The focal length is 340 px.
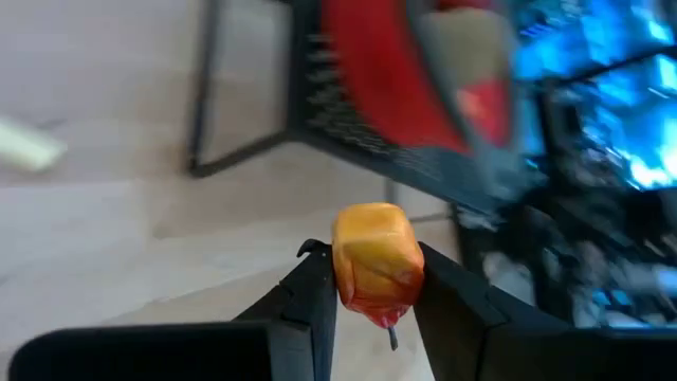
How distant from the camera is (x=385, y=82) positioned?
20.1 centimetres

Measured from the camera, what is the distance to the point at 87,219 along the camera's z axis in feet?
0.747

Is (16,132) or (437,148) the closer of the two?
(16,132)

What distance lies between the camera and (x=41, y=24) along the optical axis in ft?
0.750

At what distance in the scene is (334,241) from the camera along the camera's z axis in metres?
0.089

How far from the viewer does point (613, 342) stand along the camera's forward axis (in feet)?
0.115

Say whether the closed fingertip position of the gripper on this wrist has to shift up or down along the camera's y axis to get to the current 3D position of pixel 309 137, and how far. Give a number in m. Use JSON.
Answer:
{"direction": "up", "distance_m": 0.053}

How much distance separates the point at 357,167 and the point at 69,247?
316 mm

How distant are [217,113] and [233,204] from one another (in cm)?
8.5

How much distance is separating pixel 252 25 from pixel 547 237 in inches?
22.12

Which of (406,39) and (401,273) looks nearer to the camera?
(401,273)

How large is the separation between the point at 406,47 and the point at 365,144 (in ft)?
0.273

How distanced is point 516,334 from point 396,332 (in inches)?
17.14

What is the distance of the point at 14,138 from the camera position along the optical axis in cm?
20.8

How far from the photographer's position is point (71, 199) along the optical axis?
0.732ft

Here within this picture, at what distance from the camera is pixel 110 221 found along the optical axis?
237 millimetres

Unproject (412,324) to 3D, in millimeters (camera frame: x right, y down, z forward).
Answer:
(101, 186, 487)

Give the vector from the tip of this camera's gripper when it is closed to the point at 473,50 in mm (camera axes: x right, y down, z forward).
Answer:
(61, -97, 74)

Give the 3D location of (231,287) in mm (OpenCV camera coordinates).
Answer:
(-95, 81, 296)

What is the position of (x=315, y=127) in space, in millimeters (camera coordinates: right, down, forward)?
(-16, -41, 209)

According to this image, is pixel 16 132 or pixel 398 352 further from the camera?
pixel 398 352

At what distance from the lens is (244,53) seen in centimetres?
35.1

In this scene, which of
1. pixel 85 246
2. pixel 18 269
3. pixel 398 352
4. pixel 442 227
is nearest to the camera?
pixel 18 269

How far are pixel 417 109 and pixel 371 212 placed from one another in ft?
0.397

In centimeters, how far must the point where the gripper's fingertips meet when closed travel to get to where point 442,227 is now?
53.0

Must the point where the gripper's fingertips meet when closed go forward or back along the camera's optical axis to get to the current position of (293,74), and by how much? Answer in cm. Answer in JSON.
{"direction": "forward", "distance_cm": 9.5}

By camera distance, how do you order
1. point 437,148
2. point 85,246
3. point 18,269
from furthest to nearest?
point 437,148, point 85,246, point 18,269
